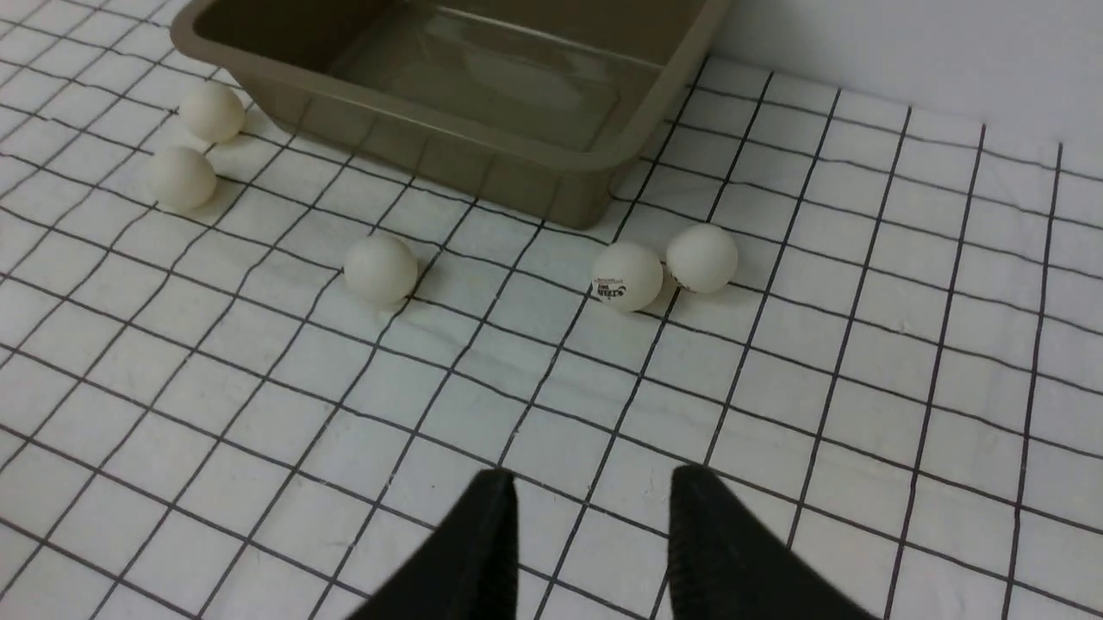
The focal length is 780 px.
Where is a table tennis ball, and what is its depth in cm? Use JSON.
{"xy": [626, 274], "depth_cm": 42.0}
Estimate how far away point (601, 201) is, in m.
0.456
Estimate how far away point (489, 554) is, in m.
0.089
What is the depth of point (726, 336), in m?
0.436
